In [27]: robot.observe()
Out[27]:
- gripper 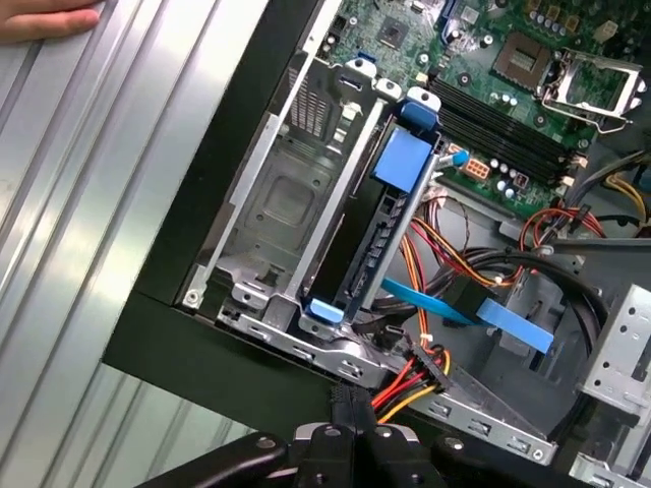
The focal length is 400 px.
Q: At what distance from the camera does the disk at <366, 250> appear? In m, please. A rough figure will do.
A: 0.20
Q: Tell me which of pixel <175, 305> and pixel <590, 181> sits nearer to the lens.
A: pixel <175, 305>
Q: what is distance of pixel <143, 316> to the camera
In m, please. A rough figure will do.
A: 0.17
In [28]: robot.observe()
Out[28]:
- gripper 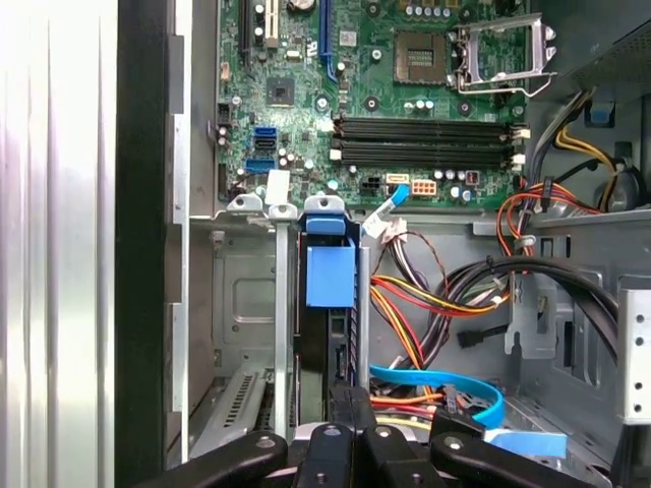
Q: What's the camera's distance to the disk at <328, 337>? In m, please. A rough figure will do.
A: 0.18
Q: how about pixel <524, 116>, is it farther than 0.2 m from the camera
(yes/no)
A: Yes
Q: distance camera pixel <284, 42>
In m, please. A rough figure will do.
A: 0.31
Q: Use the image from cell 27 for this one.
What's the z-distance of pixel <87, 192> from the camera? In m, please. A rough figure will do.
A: 0.34
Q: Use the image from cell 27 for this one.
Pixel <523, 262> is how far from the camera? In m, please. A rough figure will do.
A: 0.30
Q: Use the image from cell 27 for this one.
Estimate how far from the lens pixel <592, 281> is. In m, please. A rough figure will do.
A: 0.27
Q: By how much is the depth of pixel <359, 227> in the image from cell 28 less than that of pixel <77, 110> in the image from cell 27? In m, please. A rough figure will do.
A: 0.15
